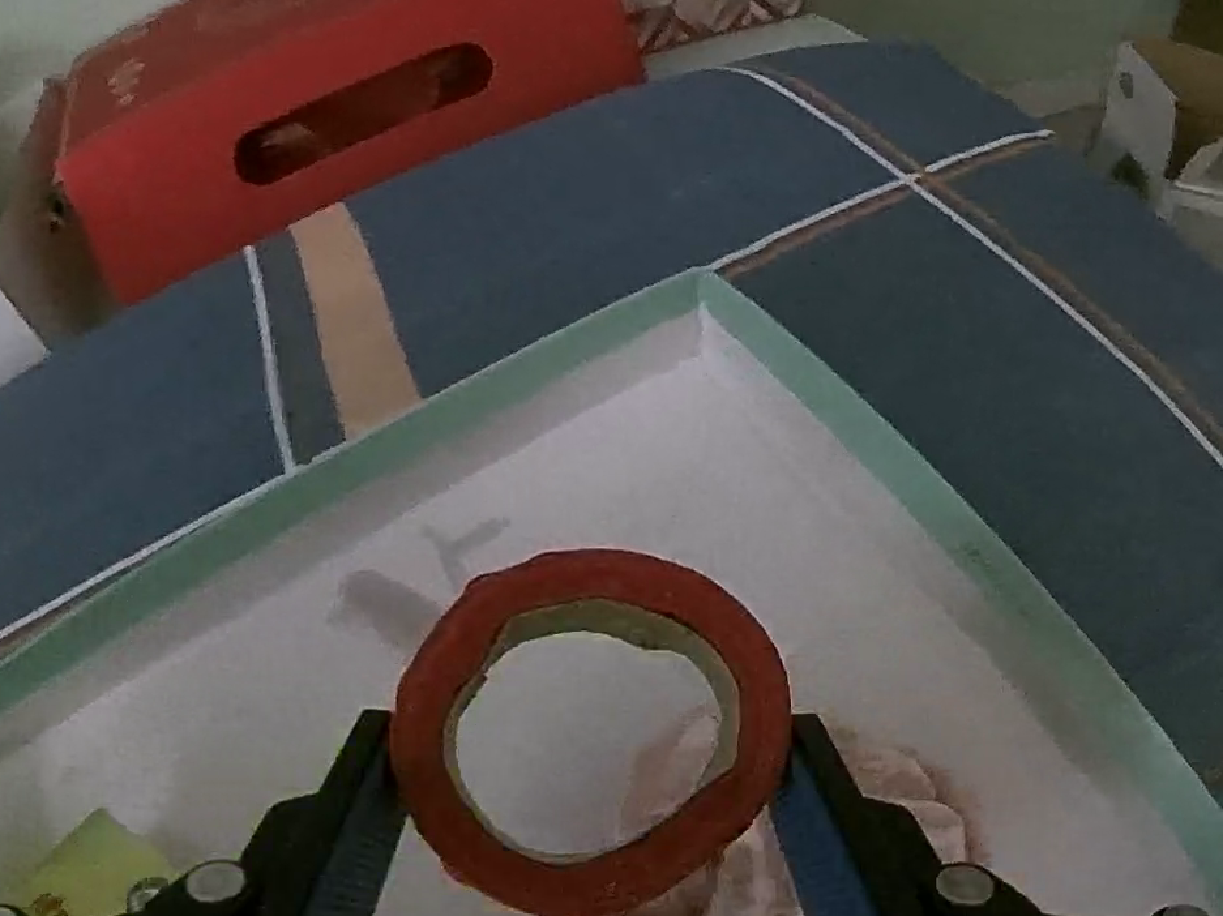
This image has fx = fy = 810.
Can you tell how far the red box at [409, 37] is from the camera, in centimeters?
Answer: 37.0
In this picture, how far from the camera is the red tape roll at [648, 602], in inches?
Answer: 4.5
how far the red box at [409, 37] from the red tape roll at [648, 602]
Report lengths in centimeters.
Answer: 38.6
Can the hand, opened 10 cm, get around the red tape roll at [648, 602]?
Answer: Yes
